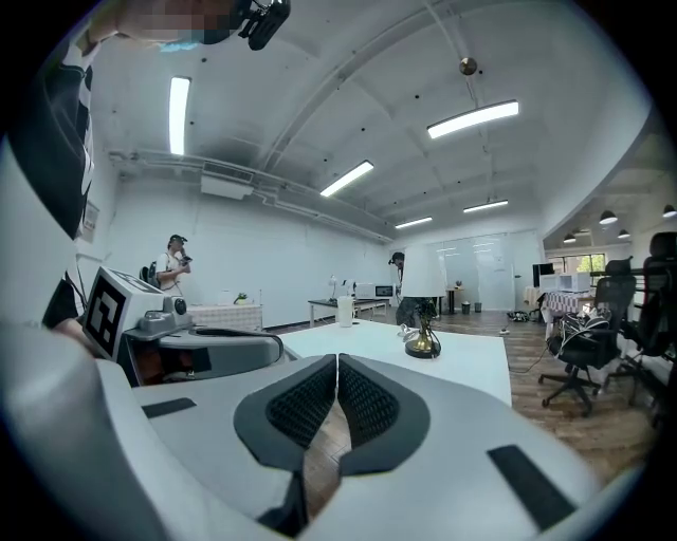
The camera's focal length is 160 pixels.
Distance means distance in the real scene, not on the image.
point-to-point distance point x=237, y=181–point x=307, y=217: 2.0 m
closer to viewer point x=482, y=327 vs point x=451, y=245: point x=482, y=327
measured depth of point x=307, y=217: 4.1 m
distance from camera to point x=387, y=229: 6.2 m
